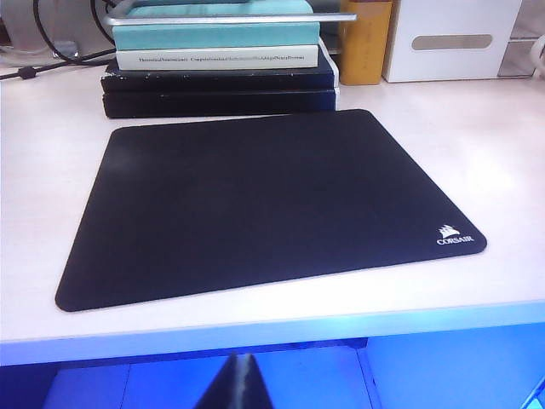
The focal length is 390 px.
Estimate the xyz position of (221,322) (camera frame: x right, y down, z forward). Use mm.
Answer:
(-37, 75, 248)

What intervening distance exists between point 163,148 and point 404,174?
0.255 m

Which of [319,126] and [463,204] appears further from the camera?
[319,126]

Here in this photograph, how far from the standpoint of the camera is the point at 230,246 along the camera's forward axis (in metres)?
0.300

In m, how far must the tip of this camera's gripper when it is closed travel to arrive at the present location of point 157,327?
0.170

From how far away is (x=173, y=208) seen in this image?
33.8 cm

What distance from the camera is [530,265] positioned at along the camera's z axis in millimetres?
289

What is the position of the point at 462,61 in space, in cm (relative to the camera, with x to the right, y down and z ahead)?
(27.2, -21.4, 57.8)

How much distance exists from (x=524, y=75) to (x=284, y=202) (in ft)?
1.622

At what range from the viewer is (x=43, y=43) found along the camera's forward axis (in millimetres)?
678

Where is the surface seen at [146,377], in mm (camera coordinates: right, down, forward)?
(-357, 460, 1043)

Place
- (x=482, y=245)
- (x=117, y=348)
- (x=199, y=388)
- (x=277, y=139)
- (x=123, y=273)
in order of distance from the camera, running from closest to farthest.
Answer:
1. (x=117, y=348)
2. (x=123, y=273)
3. (x=482, y=245)
4. (x=277, y=139)
5. (x=199, y=388)

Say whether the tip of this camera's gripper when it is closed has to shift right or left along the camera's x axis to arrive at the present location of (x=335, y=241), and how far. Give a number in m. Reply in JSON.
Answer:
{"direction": "right", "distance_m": 0.053}

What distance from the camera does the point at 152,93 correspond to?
480mm

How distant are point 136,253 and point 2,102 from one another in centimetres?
39.9

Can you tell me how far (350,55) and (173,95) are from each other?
26.1cm

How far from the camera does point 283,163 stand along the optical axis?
39.7 cm

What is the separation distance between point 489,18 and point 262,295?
52.3 cm

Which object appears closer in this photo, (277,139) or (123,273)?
(123,273)

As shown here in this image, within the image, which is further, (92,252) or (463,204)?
(463,204)

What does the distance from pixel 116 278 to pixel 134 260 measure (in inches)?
0.75

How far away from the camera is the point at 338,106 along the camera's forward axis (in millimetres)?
506

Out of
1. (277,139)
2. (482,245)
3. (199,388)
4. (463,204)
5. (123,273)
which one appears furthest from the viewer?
(199,388)

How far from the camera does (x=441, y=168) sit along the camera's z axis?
39.6cm

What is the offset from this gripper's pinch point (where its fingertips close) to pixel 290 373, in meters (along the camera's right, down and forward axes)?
(0.039, 0.423, 0.968)

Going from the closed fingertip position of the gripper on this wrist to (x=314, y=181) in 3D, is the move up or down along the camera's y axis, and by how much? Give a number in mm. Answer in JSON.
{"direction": "up", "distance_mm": 61}

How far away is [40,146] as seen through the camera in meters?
0.430
